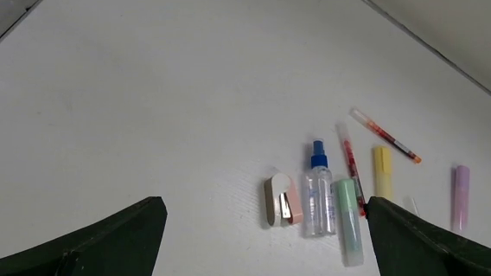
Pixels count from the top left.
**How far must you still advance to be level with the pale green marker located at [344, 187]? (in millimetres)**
195 mm along the approach axis.

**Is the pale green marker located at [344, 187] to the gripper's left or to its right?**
From what I can see, right.

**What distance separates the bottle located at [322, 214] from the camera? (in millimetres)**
It's 460 mm away.

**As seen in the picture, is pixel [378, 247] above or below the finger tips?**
Pixel [378, 247] appears below the finger tips in the picture.

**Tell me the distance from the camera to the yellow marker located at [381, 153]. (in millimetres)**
The depth is 513 mm.

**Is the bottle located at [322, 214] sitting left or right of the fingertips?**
Going by the photo, right.

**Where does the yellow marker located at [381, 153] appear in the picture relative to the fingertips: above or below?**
In the picture, the yellow marker located at [381, 153] is above the fingertips.

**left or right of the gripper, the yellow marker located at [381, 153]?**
For the yellow marker located at [381, 153], it's right.

